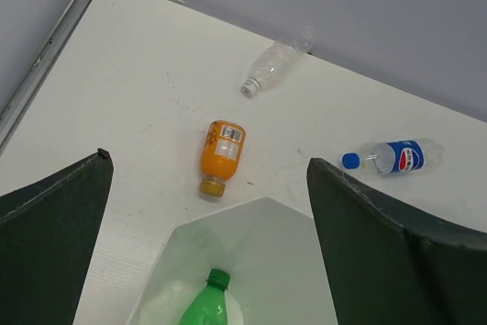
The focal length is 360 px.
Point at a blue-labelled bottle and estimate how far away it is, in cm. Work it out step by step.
Location: (375, 159)
Edge pixels: (391, 143), (394, 173)
Size in the image = sqrt((394 - 391)^2 + (173 - 143)^2) = 30 px
Actual size ≈ 5.8 cm
Depth = focal length * actual size / size in the image = 360 * 5.8 / 30 = 69.6 cm
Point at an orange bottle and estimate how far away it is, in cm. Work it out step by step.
Location: (225, 140)
Edge pixels: (210, 195), (230, 122)
Size in the image = sqrt((230 - 210)^2 + (195 - 122)^2) = 76 px
Actual size ≈ 12.0 cm
Depth = focal length * actual size / size in the image = 360 * 12.0 / 76 = 56.8 cm
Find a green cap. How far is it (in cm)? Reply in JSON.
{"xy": [218, 278], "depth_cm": 49.0}
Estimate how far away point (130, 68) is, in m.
0.67
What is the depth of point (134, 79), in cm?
66.2
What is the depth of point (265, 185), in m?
0.64
